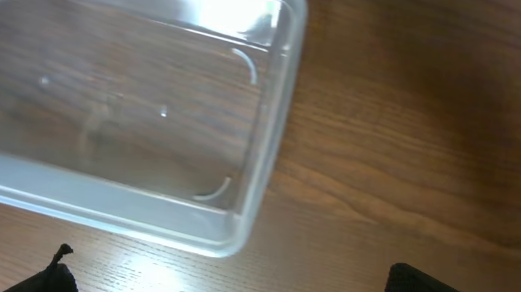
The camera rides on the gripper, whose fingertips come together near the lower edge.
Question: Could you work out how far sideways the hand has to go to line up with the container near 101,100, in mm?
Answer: left by 123 mm

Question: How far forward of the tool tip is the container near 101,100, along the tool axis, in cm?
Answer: 23.8 cm

